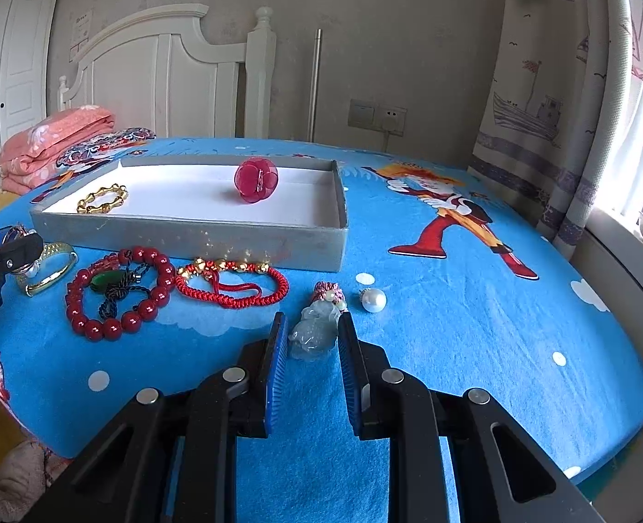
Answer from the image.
If I'm looking through this camera, how far away is the spot at pixel column 225, row 207 (centimeters)? A rough figure will do. Write numbers in words.
Answer:
Twenty-five centimetres.
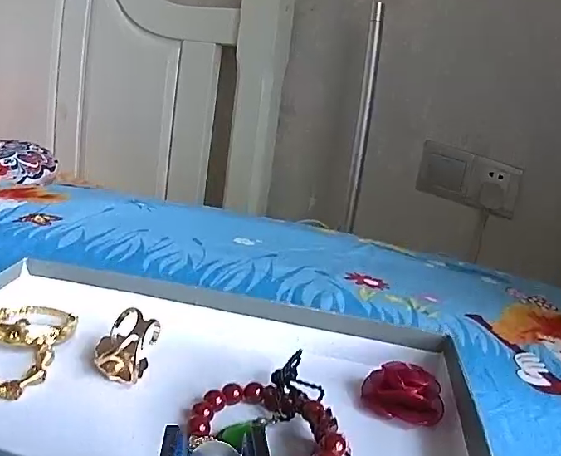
If I'm looking through this camera, how far away is the spot at pixel column 211, row 132 (centimeters)? A rough figure will do. Write numbers in words.
Answer:
Ninety-five centimetres.
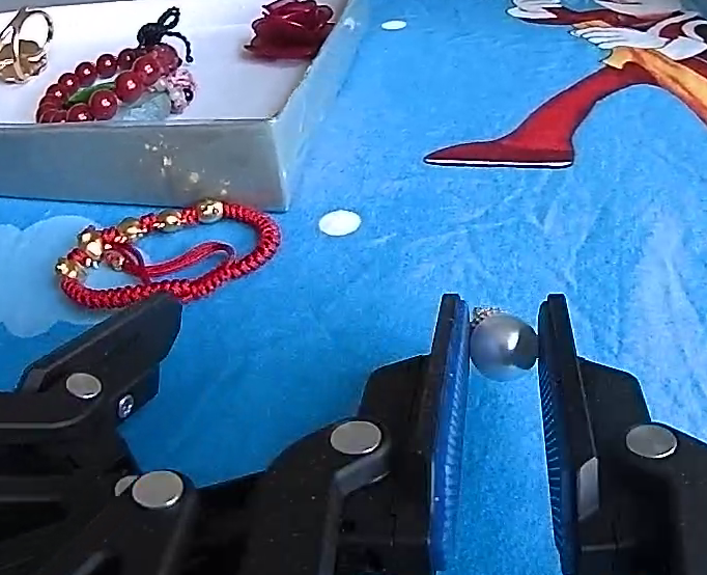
If I'm looking through this camera, how far away is the spot at pixel column 502, row 189 (centimeters)? A rough figure will do. Write numbers in words.
Answer:
Twenty centimetres.
